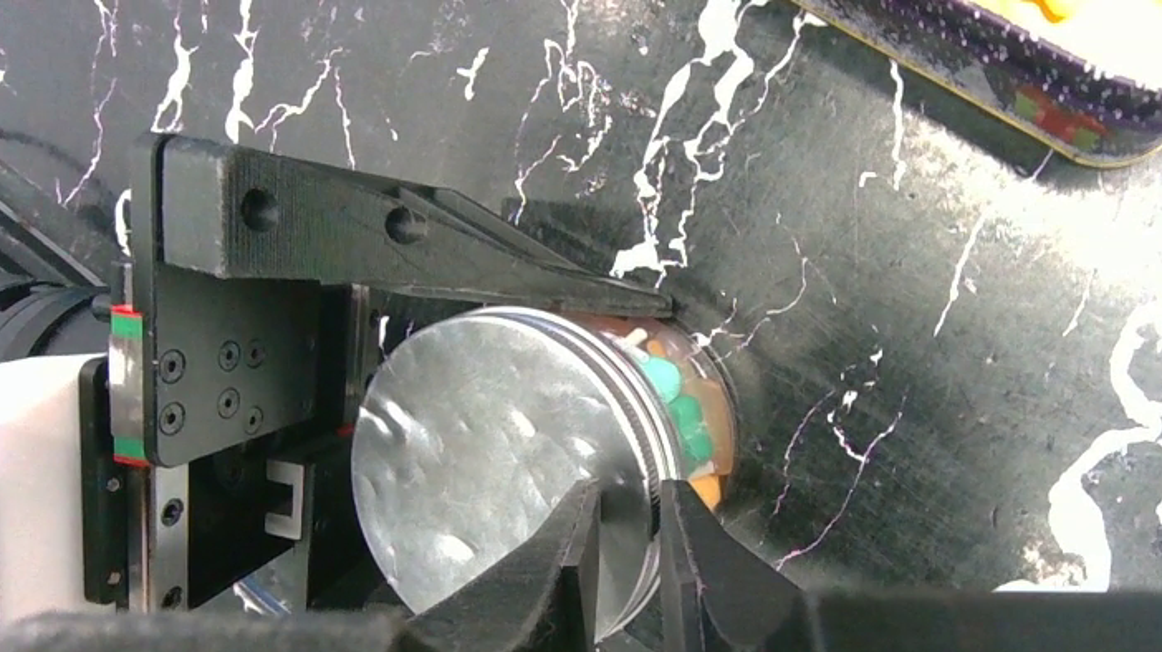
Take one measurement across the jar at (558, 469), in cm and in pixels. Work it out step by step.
Real size ≈ 9.4 cm
Edges: (355, 438), (722, 494)
Size in the image = sqrt((722 - 355)^2 + (494 - 438)^2) = 371 px
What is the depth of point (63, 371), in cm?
12.9
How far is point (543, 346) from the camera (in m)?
0.151
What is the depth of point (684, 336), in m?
0.209
